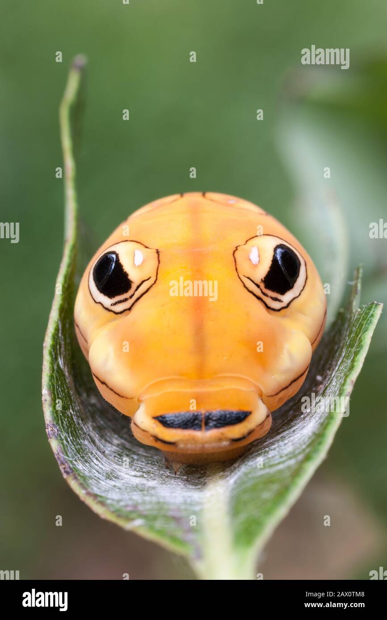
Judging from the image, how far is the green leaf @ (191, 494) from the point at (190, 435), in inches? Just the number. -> 0.1
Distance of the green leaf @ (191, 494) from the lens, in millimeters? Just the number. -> 34
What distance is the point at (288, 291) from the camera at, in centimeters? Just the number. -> 4.0
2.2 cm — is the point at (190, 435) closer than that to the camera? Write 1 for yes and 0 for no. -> 0
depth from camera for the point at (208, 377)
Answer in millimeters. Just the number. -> 37
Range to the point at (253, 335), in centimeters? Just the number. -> 3.8
